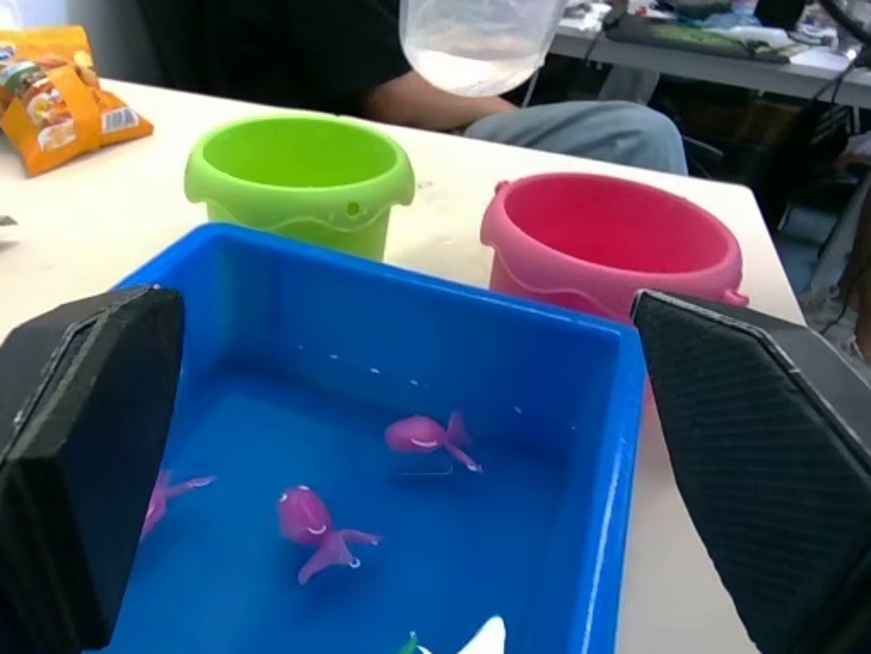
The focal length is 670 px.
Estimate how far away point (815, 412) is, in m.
0.06
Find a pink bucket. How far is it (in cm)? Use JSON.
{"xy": [562, 263], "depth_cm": 28.8}
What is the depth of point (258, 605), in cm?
23.2
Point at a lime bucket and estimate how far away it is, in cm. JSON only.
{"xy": [323, 204], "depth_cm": 31.9}
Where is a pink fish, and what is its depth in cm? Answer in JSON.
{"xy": [303, 514], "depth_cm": 24.3}
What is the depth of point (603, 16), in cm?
117.3
